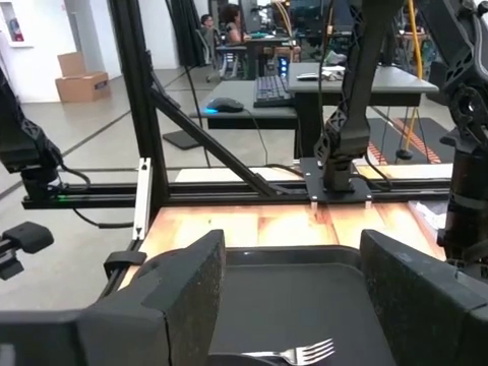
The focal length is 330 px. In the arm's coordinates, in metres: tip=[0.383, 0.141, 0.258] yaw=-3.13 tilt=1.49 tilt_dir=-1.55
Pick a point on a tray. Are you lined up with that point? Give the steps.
Tray: at (296, 303)
Spot straight below the gripper: below the picture
Gap right in the picture: about 0.025 m
Gap up in the picture: about 0.241 m
Picture right, in the arm's axes = (cos(yaw), sin(yaw)) = (cos(-3.13), sin(-3.13)) = (-1.000, -0.012)
Picture up, in the arm's axes = (-sin(yaw), cos(yaw)) = (0.012, -1.000)
Move = gap right * picture right + gap up * picture up = 0.025 * (-1.000, -0.012) + 0.241 * (0.012, -1.000) = (-0.022, -0.241) m
New position = tip + move = (0.383, 0.141) + (-0.022, -0.241) = (0.361, -0.100) m
Length of the move = sqrt((-0.022)^2 + (-0.241)^2) = 0.242 m
Lined up (within 0.02 m)? 0.242 >= 0.02, so no
